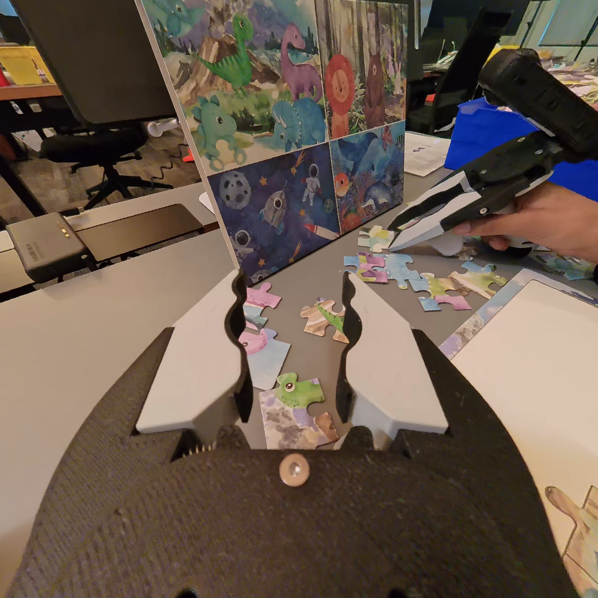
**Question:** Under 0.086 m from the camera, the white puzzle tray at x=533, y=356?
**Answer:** No

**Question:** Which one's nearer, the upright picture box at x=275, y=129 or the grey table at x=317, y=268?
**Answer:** The upright picture box

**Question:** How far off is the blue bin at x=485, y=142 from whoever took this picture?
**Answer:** ~447 mm

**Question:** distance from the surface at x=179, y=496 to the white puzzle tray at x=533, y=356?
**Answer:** ~270 mm

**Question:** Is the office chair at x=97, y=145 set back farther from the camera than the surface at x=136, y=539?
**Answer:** Yes

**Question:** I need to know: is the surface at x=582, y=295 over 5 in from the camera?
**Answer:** Yes

